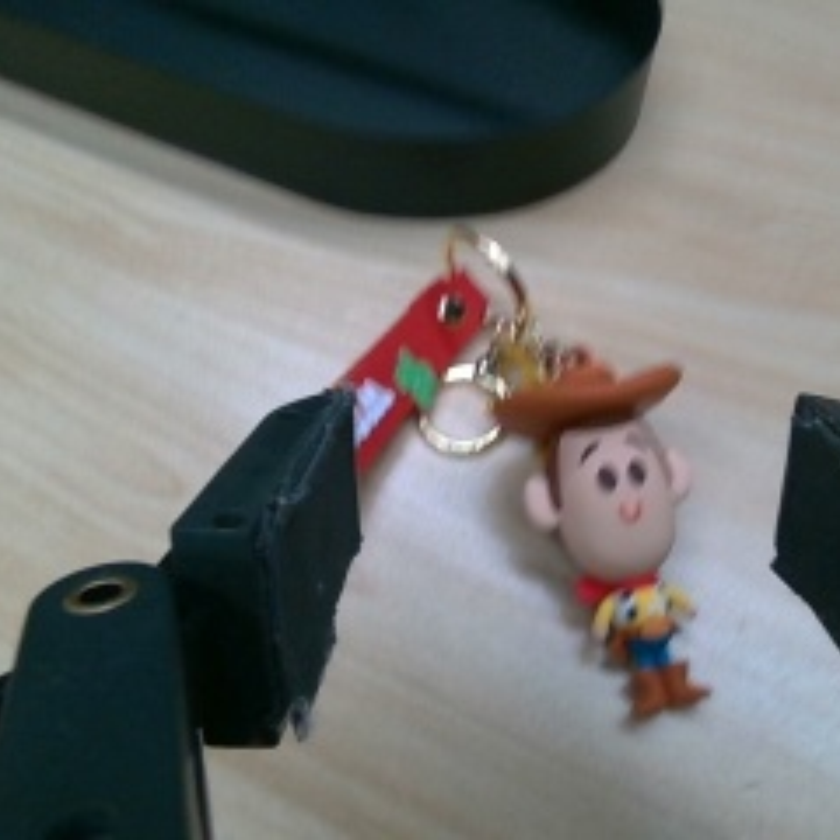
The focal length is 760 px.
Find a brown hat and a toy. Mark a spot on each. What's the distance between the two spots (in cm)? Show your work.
Brown hat: at (586, 397), depth: about 15.2 cm
Toy: at (603, 498), depth: about 15.0 cm
Difference in the image plane: about 2.0 cm
Depth difference = 15.2 - 15.0 = 0.2 cm
Straight-line distance = sqrt(difference in the image plane^2 + depth difference^2) = sqrt(2.0^2 + 0.2^2) = 2.0 cm
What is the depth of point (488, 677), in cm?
15.2
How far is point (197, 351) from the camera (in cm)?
19.2
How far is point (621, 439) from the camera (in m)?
0.15
